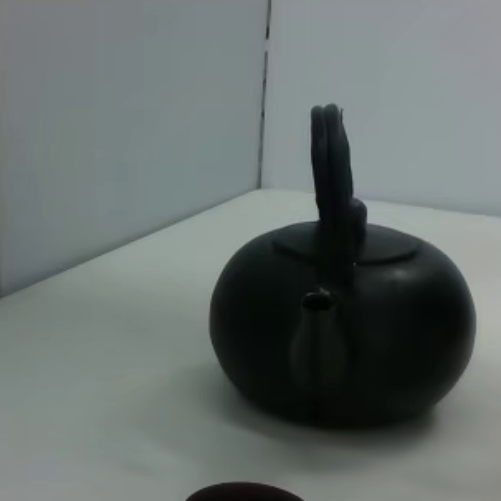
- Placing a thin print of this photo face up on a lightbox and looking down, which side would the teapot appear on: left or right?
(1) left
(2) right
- 2
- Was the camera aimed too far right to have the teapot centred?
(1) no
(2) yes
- 1
